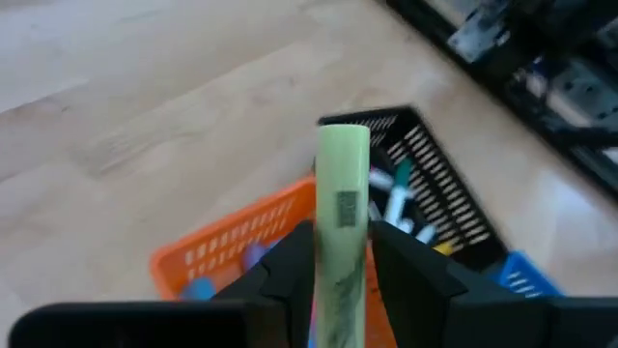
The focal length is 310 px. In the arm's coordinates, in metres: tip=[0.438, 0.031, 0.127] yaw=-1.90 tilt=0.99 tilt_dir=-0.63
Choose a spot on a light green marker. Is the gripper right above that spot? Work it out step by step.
Light green marker: at (340, 207)
Where the gripper would land: (340, 232)
Offset right in the picture ≈ -0.008 m
Offset up in the picture ≈ 0.001 m
Picture right, in the arm's axes = (cos(yaw), sin(yaw)) = (cos(-1.90), sin(-1.90)) = (-0.323, -0.946)
Picture up, in the arm's axes = (-sin(yaw), cos(yaw)) = (0.946, -0.323)
Move = offset right · picture right + offset up · picture up = -0.008 · (-0.323, -0.946) + 0.001 · (0.946, -0.323) = (0.004, 0.007) m
Goal = tip + move = (0.438, 0.031) + (0.004, 0.007) = (0.442, 0.038) m
Distance to move = √(0.004² + 0.007²) = 0.008 m
Lined up (within 0.02 m)? 0.008 < 0.02, so yes
